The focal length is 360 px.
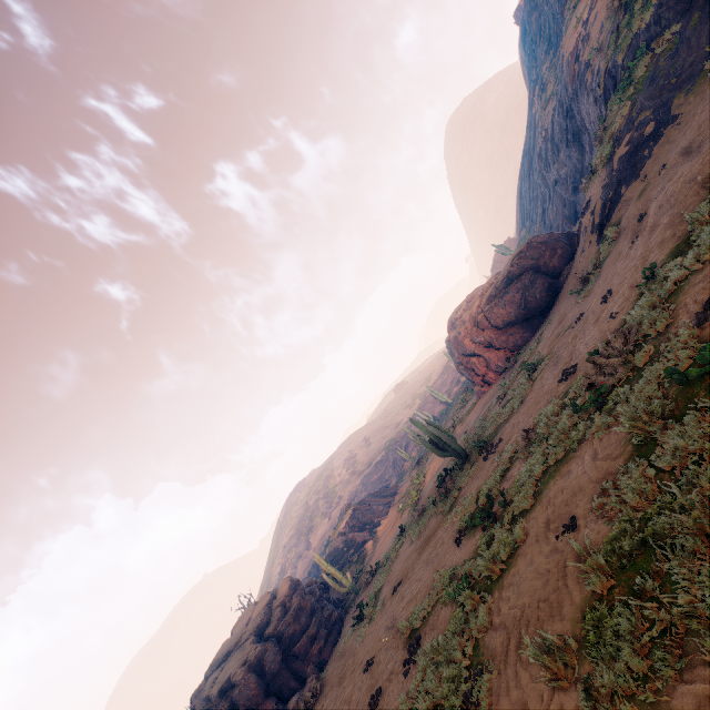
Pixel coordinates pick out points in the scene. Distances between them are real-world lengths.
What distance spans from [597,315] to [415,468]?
104ft

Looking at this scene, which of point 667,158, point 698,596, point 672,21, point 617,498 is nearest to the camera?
point 698,596

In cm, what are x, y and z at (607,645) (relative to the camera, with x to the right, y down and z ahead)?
(245, 282, 345)

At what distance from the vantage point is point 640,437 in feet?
16.0

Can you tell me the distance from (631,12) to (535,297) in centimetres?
1374

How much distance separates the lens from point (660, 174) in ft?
39.3

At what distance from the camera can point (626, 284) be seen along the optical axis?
32.2 ft

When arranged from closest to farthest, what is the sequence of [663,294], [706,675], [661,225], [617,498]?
[706,675] → [617,498] → [663,294] → [661,225]

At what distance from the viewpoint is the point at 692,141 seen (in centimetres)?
1092

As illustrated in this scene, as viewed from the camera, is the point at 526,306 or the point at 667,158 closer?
the point at 667,158

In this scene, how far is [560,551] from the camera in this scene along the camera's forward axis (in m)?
5.22

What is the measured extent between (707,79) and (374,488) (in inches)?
2338

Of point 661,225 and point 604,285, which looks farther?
point 604,285

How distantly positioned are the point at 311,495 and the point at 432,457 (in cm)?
5293

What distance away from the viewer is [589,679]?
344 cm

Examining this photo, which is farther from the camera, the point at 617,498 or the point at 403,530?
the point at 403,530

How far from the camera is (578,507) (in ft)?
17.9

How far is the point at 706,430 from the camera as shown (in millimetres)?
3924

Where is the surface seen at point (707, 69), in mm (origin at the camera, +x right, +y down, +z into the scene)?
(11953, -9694, 12047)

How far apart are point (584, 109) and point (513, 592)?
103 feet

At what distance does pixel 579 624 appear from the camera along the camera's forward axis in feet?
12.5

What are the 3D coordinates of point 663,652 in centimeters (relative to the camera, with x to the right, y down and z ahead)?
(253, 244, 290)

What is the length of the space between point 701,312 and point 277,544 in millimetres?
87972
